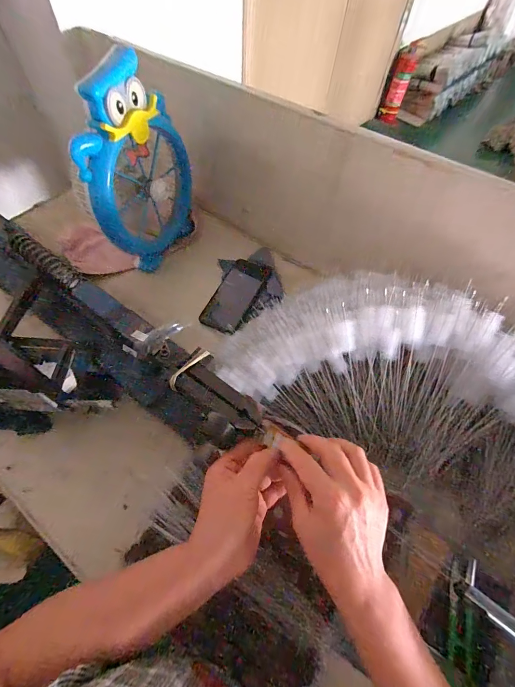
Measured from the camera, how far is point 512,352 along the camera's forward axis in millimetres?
384

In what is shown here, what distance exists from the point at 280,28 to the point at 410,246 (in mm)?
2101

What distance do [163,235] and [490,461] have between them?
2.194 ft

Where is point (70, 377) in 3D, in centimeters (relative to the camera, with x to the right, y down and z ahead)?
(-25.4, 4.7, 43.4)

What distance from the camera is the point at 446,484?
0.434 meters

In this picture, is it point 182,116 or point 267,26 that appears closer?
point 182,116

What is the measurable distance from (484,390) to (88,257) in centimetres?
77.2

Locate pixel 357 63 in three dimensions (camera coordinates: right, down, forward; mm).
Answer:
(653, -1827, 2088)

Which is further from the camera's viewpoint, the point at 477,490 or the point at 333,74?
the point at 333,74

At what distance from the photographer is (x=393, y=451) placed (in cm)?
45.0

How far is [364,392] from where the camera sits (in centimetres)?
42.9

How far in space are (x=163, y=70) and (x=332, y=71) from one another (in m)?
2.036

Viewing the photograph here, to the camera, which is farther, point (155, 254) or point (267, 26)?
point (267, 26)

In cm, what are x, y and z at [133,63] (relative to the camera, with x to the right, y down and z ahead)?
(-17.6, -39.7, 45.4)

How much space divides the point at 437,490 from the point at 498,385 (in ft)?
0.534

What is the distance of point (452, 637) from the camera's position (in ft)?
1.116

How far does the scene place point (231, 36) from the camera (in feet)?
3.884

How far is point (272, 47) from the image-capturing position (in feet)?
6.240

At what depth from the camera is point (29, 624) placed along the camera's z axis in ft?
0.855

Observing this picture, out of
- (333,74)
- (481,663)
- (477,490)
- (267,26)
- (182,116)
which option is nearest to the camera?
(481,663)

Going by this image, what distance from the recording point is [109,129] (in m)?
0.449

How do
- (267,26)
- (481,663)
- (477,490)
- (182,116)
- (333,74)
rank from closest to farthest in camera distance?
(481,663) < (477,490) < (182,116) < (267,26) < (333,74)

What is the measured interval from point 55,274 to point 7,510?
1.304ft
